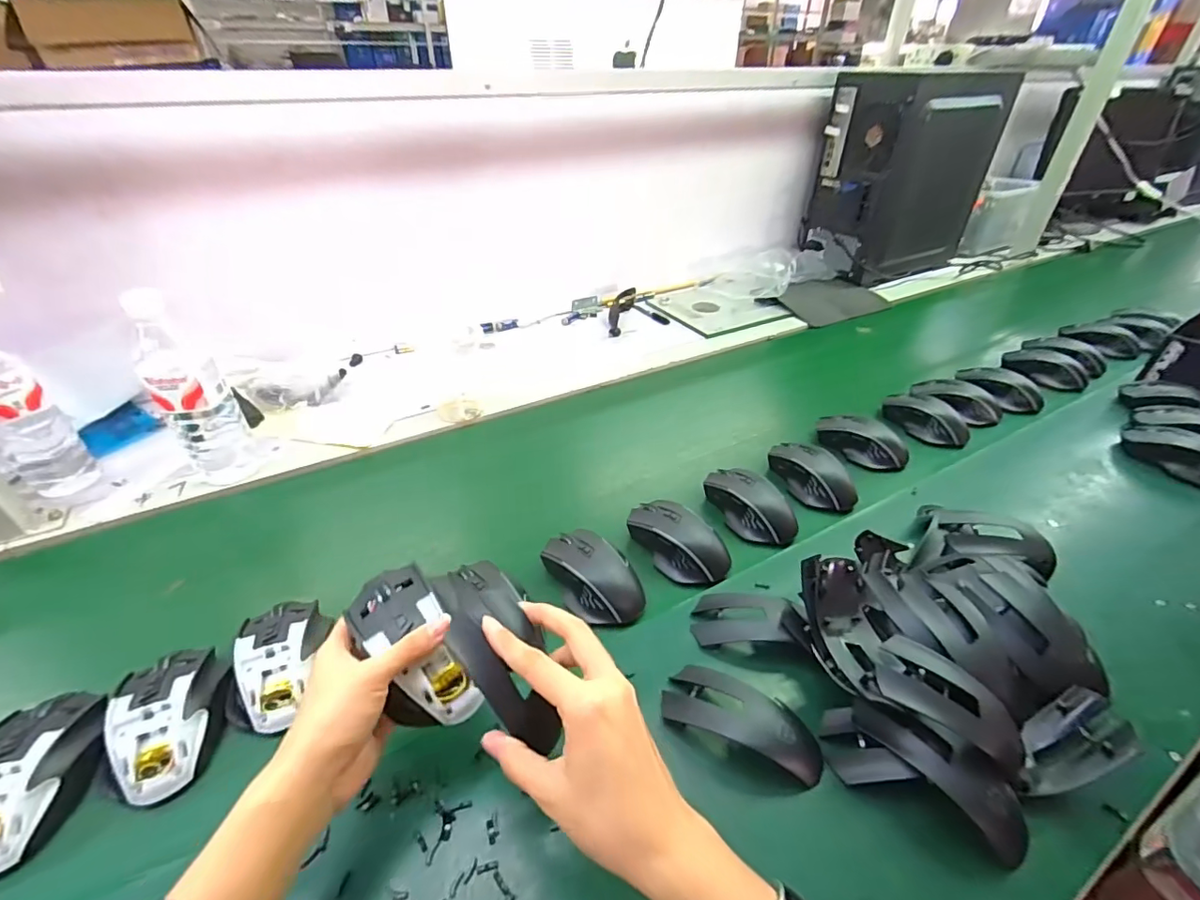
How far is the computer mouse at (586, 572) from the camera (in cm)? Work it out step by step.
Endpoints: (570, 531), (624, 626)
Actual size ≈ 10.6 cm
Size in pixels = √((624 - 570)² + (626 - 531)²) = 109 px
Focal length ≈ 520 px
Depth = focal length × actual size / size in pixels = 520 × 10.6 / 109 = 50.6 cm
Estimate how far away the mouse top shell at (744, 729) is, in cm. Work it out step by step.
Endpoints: (662, 690), (823, 766)
Actual size ≈ 13.6 cm
Size in pixels = √((823 - 662)² + (766 - 690)²) = 178 px
Depth = focal length × actual size / size in pixels = 520 × 13.6 / 178 = 39.7 cm
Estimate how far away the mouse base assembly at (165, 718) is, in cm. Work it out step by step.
Endpoints: (166, 655), (165, 802)
Actual size ≈ 11.2 cm
Size in pixels = √((166 - 165)² + (802 - 655)²) = 147 px
Depth = focal length × actual size / size in pixels = 520 × 11.2 / 147 = 39.6 cm
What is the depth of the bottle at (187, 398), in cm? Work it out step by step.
Endpoints: (124, 293), (243, 477)
Actual size ≈ 24.3 cm
Size in pixels = √((243 - 124)² + (477 - 293)²) = 219 px
Depth = focal length × actual size / size in pixels = 520 × 24.3 / 219 = 57.7 cm
